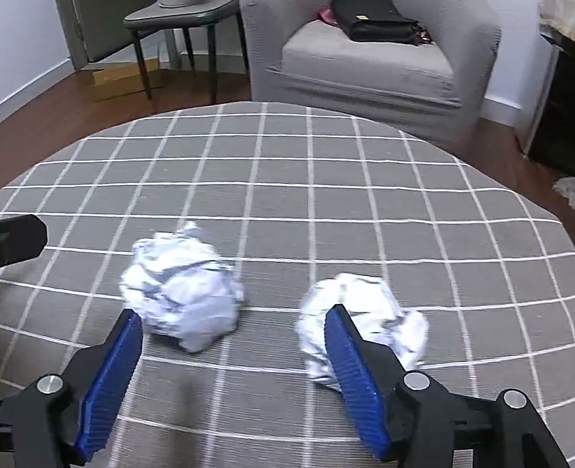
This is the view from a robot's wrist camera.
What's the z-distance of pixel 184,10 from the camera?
Looks like 107.9 centimeters.
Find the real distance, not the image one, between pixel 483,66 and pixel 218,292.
About 90.7 centimeters apart.
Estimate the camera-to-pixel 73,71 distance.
About 189.9 centimeters from the camera.
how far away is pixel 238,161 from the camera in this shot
26.4 centimeters from the camera.
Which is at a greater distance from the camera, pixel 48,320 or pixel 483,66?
I'd go with pixel 483,66.
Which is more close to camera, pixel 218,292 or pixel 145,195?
Looks like pixel 218,292.
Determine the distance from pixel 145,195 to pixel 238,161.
7.4 centimeters or so.
